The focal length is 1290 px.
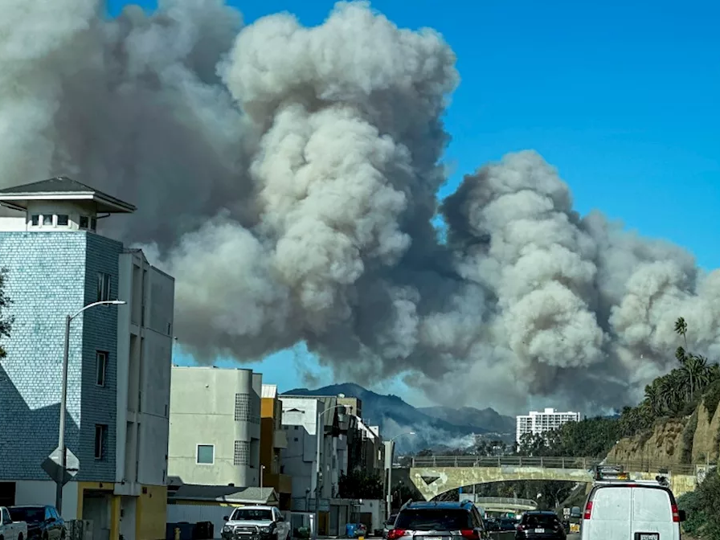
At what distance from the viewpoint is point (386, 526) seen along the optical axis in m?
32.1

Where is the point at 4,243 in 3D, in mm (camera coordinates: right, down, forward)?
(-16222, -1192, 58989)

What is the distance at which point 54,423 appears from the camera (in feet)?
189

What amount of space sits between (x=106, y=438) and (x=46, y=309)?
670 centimetres

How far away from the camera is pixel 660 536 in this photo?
23.6 m

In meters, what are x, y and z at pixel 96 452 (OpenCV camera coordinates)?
(-12.12, 8.38, 59.49)

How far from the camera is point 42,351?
2292 inches

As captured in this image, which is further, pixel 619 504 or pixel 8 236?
pixel 8 236

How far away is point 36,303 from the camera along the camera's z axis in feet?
192

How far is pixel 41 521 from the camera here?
41464 mm

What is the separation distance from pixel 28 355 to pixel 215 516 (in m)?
24.7

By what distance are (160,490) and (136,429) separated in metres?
5.47

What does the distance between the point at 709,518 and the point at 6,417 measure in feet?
111

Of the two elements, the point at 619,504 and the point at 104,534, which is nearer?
the point at 619,504

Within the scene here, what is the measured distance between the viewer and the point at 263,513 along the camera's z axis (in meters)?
50.3

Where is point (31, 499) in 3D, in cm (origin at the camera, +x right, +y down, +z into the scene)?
(-1452, 1015, 5718)

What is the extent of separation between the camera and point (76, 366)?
58189mm

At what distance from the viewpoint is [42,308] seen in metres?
58.5

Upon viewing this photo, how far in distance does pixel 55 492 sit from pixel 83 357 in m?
6.09

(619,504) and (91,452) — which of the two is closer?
(619,504)

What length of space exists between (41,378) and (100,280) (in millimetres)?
5241
